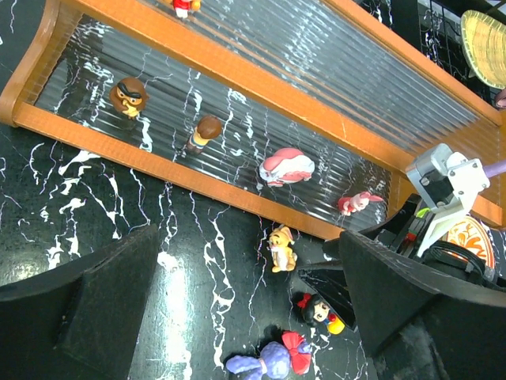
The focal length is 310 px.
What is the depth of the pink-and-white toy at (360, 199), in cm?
38.5
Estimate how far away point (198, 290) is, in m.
0.33
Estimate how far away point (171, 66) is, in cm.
36.0
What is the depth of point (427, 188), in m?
0.22
